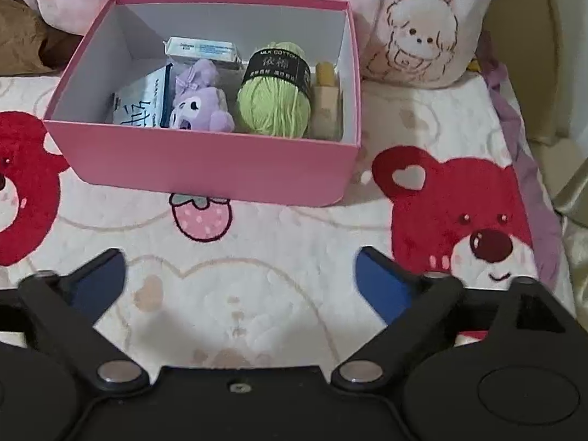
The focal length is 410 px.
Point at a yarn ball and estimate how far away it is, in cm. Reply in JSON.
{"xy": [273, 107], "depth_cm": 39.0}
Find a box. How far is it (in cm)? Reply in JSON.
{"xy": [124, 45], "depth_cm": 50.7}
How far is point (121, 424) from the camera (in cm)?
4.7
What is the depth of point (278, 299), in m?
0.345
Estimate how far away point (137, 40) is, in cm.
50.6
